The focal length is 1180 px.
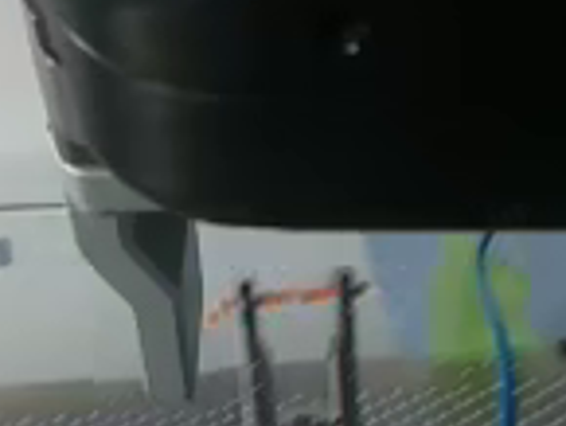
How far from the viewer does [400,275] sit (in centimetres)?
97.0

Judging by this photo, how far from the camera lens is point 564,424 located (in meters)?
0.634

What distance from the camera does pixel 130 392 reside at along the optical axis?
2.371 feet

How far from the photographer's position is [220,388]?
2.355 ft

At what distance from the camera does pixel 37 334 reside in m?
1.207

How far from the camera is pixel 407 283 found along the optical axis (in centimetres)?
95.5

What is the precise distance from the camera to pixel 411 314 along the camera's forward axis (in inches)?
34.97

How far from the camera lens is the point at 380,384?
2.331 feet

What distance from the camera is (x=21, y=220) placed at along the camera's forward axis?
1.186 m
